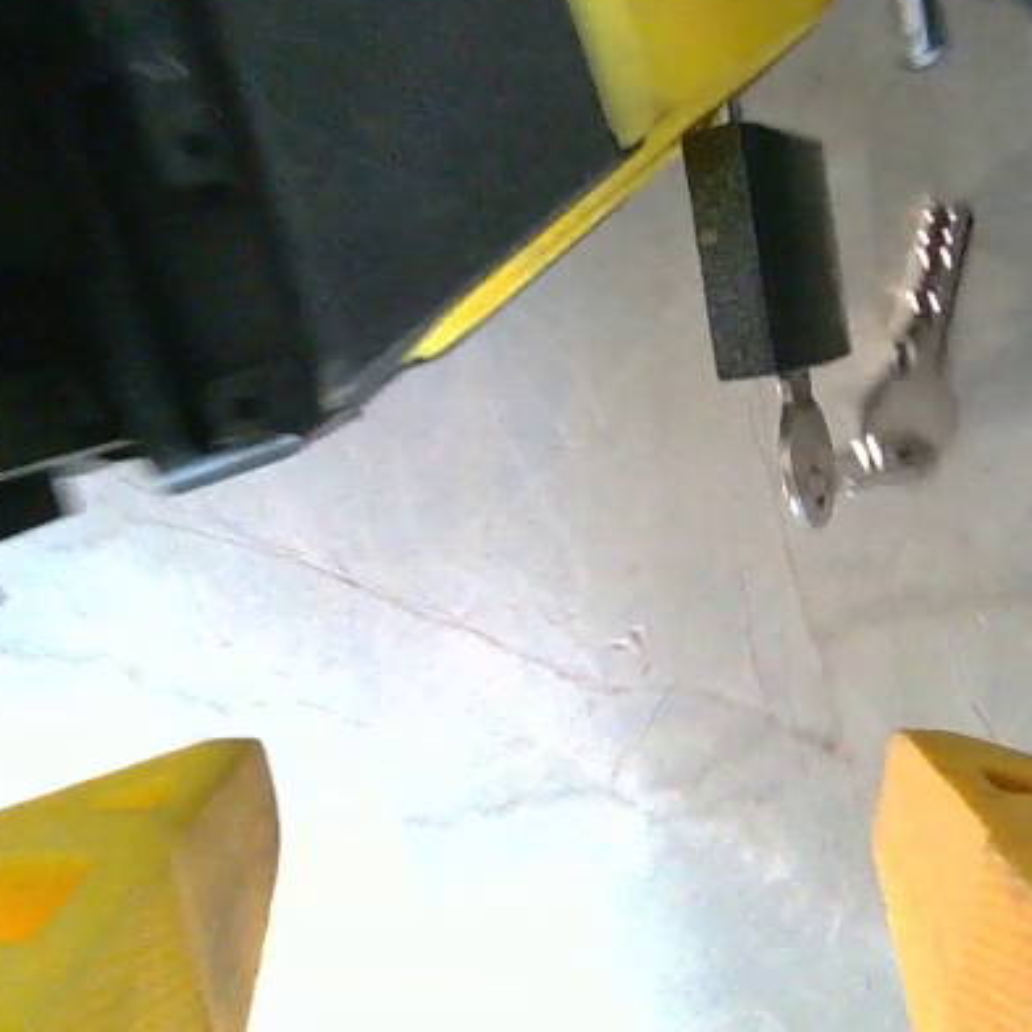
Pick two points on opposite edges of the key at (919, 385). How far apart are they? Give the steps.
True size ≈ 4.0 cm
Edges: (889, 484), (971, 216)
Size in pixels = √((971 − 889)² + (484 − 216)²) = 280 px
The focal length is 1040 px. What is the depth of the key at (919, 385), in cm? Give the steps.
Depth = focal length × true size / size in pixels = 1040 × 4.0 / 280 = 14.9 cm
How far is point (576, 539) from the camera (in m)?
0.18
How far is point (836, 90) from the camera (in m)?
0.15
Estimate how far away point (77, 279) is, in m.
0.10
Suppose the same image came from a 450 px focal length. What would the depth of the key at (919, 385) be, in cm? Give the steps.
Depth = focal length × true size / size in pixels = 450 × 4.0 / 280 = 6.4 cm
